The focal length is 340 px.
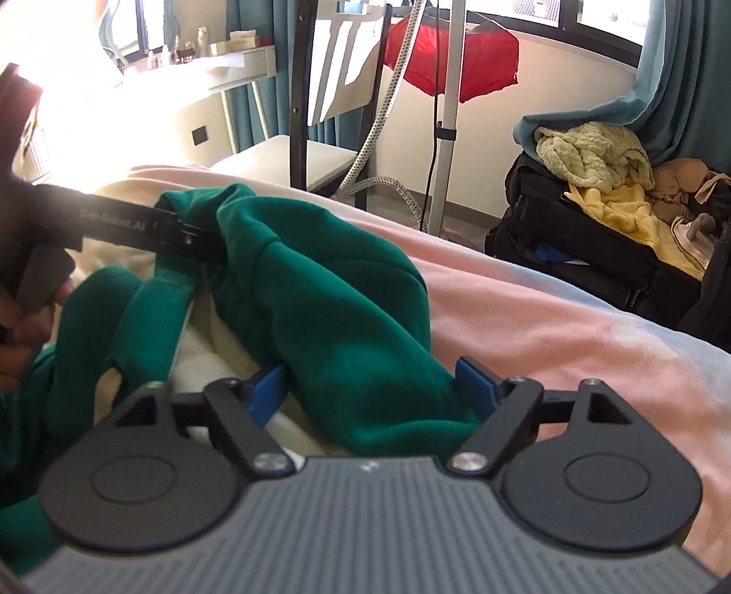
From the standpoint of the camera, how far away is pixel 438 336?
0.663 feet

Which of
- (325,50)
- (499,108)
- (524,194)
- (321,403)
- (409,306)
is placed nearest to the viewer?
(321,403)

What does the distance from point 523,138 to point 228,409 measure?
1.100 metres

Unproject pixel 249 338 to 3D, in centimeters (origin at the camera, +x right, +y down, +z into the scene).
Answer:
(-5.4, 2.7, 14.4)

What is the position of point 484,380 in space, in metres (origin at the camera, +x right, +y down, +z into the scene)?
(0.038, 0.034, 0.106)

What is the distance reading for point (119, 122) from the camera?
0.856 m

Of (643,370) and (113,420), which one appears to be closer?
(113,420)

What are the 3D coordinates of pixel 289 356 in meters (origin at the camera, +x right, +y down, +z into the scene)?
(-0.031, 0.029, 0.124)

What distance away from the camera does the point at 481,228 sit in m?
1.529

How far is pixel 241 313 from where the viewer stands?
0.146m

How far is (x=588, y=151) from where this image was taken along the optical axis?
789mm

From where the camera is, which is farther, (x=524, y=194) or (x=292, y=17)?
(x=292, y=17)

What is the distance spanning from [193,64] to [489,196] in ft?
4.501

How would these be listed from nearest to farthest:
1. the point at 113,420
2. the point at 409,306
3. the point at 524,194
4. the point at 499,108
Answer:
1. the point at 113,420
2. the point at 409,306
3. the point at 524,194
4. the point at 499,108

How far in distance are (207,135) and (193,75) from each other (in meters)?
0.586

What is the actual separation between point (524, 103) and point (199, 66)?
4.224 feet

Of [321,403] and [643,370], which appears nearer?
[321,403]

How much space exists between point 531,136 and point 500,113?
1.074ft

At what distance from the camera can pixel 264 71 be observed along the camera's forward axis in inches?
50.95

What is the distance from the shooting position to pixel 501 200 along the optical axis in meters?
1.396

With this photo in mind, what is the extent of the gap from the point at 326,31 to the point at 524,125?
0.676m

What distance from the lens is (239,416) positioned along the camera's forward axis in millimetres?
72

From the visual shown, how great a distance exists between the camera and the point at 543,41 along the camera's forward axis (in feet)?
3.006
